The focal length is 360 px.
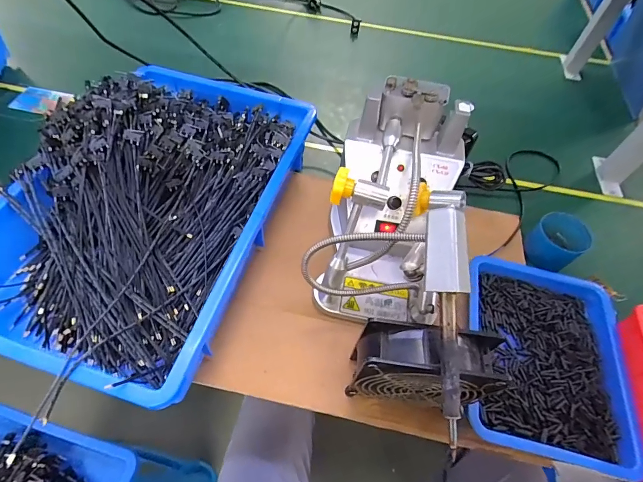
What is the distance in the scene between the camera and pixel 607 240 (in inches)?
25.68

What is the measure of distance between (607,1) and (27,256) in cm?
104.3

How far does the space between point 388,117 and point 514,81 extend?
2.113 ft

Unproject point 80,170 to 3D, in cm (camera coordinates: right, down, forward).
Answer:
(-28.3, -8.3, 42.3)

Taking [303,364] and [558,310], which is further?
[558,310]

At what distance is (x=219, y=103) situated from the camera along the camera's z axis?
54.8 cm

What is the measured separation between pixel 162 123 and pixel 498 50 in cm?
81.4

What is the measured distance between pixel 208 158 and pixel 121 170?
0.341 feet

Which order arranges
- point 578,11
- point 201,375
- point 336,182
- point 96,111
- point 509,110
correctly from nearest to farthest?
point 336,182 → point 201,375 → point 96,111 → point 509,110 → point 578,11

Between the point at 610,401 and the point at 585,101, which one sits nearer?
the point at 610,401

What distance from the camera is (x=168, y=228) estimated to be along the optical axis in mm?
445

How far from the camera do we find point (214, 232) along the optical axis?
44.7 centimetres

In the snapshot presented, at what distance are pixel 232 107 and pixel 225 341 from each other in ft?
1.178

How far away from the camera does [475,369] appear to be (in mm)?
318

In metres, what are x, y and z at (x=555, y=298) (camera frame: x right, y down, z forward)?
(0.295, 0.073, 0.468)

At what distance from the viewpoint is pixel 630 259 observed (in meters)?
0.628

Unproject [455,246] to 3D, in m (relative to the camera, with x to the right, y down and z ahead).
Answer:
(0.103, 0.005, 0.285)

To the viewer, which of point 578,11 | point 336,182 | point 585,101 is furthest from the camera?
point 578,11

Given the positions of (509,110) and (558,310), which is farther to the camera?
(509,110)

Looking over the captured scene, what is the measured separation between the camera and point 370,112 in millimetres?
422

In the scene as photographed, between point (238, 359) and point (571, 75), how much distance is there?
0.885m

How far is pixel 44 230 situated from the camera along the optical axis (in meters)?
0.407

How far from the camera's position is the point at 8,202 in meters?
0.402
